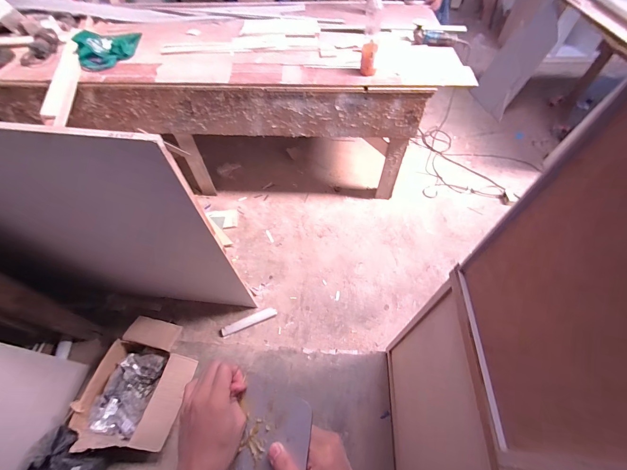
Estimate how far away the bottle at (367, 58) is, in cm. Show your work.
Opposite edges: (371, 40), (367, 76)
True size ≈ 18.0 cm
Apparent size = √((371 − 367)² + (76 − 40)²) = 36 px
Focal length ≈ 280 px
Depth = focal length × true size ÷ apparent size = 280 × 18.0 ÷ 36 = 140.0 cm
